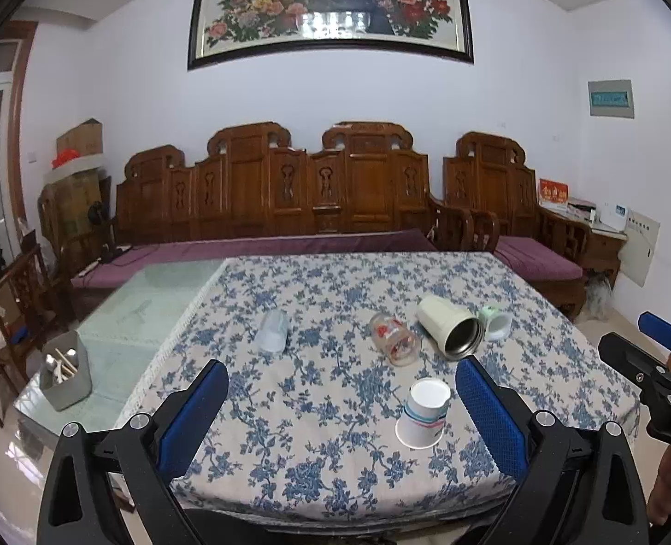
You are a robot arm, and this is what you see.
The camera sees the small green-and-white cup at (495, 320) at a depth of 0.517 metres.
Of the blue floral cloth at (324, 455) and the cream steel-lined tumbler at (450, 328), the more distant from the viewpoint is the cream steel-lined tumbler.
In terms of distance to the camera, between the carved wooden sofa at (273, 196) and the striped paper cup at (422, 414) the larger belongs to the carved wooden sofa.
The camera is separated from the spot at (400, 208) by 1.585 metres.
